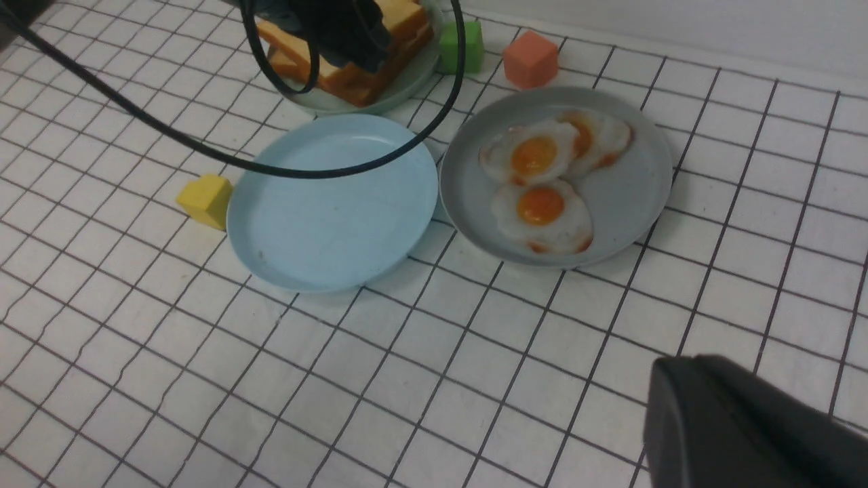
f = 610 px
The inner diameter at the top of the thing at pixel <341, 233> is 17.3 cm.
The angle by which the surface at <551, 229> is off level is 1°.
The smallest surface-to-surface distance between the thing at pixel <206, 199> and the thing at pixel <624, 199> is 18.7 cm.
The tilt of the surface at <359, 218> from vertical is 90°.
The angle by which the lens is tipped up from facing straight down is 33°.
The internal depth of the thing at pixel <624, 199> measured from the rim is 1.5 cm.
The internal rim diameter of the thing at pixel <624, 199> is 17.2 cm.
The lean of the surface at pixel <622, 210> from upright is 89°.
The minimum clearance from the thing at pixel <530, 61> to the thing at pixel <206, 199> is 27.0 cm.
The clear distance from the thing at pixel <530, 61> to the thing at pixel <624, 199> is 1.5 cm.
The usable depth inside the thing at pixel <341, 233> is 1.6 cm.
